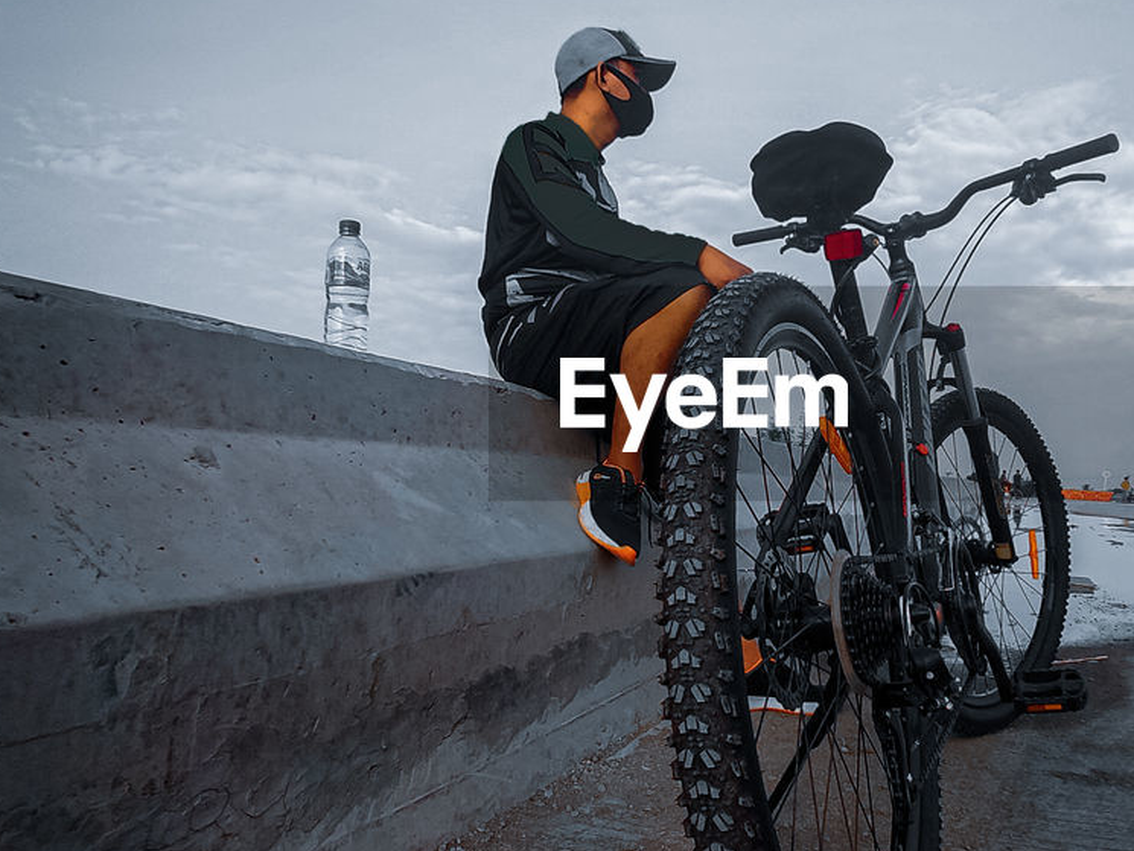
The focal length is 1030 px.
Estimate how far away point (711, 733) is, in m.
0.68
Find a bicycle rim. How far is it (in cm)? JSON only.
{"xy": [805, 684], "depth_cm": 91.6}
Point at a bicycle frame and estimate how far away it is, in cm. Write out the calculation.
Location: (914, 420)
Opposite edges: (914, 213), (932, 678)
Apparent span = sqrt((932 - 914)^2 + (678 - 213)^2) = 465 px
Physical span ≈ 54.6 cm
Distance = focal length * physical span / apparent span = 1030 * 54.6 / 465 = 120.9 cm
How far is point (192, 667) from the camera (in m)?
0.74
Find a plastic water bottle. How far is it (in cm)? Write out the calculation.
Location: (347, 288)
Opposite edges: (347, 218), (347, 346)
Apparent span = 346 - 218 = 128 px
Physical span ≈ 25.4 cm
Distance = focal length * physical span / apparent span = 1030 * 25.4 / 128 = 204.4 cm
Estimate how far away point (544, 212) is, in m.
1.13
